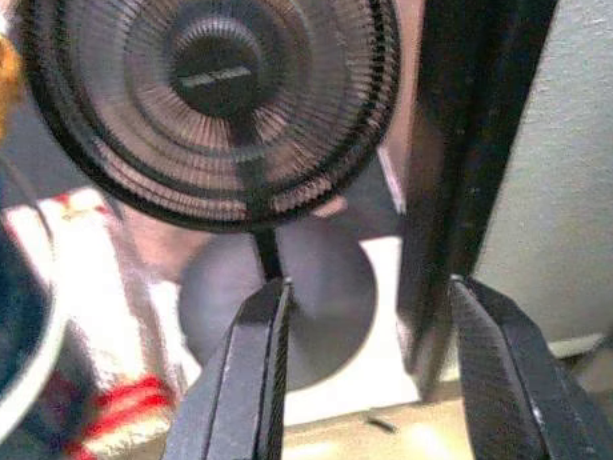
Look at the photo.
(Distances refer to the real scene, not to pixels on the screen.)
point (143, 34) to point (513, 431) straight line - 50 cm
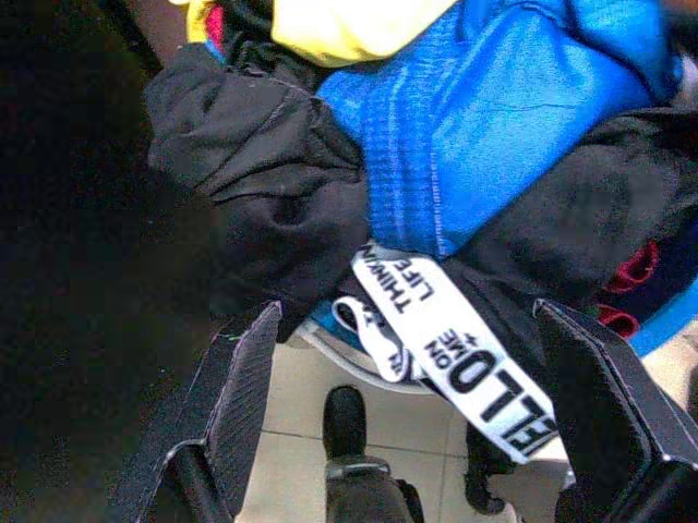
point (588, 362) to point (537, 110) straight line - 13 cm
